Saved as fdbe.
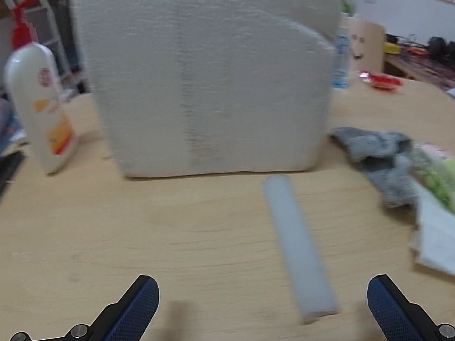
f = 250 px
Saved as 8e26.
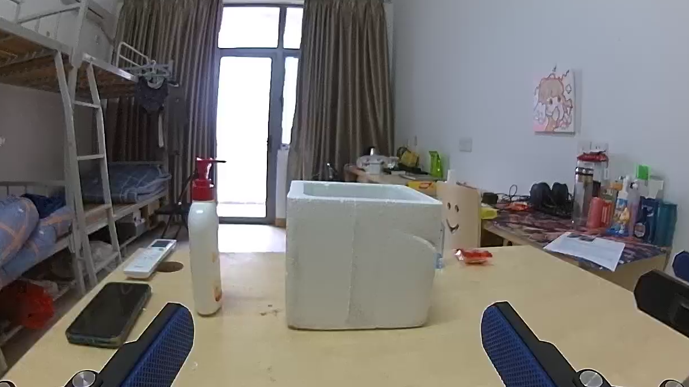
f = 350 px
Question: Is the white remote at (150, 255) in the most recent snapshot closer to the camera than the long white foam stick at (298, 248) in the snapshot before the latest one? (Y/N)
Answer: N

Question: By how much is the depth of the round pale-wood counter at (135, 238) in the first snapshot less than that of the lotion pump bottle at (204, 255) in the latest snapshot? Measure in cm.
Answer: 24.2 centimeters

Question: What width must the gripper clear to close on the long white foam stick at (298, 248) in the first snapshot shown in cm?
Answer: Roughly 2.4 centimeters

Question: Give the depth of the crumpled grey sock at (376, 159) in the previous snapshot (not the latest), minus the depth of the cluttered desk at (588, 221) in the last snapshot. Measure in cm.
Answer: -84.0 centimeters

